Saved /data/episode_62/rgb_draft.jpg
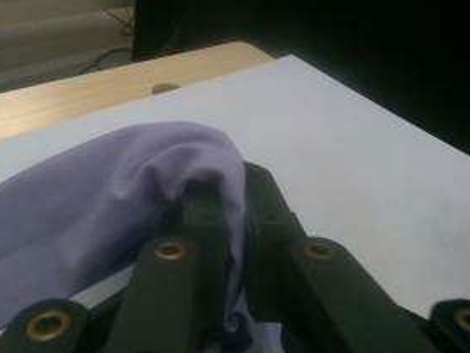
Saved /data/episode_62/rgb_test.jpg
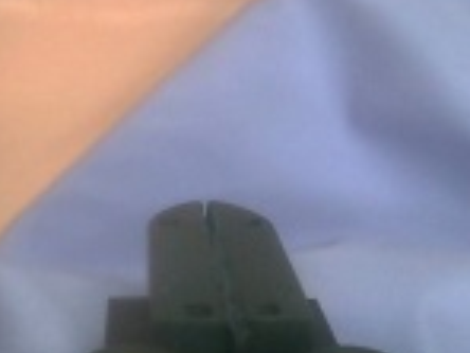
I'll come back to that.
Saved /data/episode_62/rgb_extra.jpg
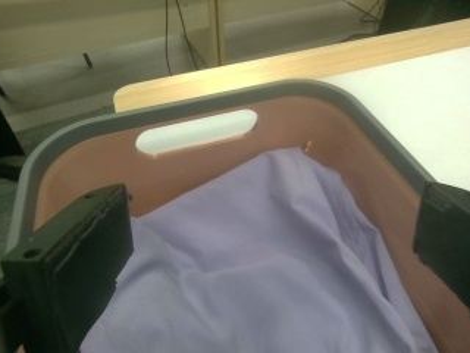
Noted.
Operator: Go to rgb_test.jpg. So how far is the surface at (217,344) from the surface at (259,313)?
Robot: 0.6cm.
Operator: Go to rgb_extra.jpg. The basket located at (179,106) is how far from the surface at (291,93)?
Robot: 7.6cm.
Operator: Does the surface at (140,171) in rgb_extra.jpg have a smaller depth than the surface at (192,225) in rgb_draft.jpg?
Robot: No.
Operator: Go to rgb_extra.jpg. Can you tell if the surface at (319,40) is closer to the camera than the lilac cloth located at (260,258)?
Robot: No.
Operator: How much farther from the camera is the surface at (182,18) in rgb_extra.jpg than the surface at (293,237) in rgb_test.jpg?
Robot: 114.9cm.
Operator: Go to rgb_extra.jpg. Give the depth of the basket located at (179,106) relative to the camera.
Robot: 19.9cm.
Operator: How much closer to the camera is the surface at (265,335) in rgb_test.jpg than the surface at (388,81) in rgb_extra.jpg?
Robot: 28.9cm.
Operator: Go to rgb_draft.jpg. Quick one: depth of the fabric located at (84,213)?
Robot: 10.8cm.
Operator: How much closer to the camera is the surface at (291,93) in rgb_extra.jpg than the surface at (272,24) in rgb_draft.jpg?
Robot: 108.5cm.
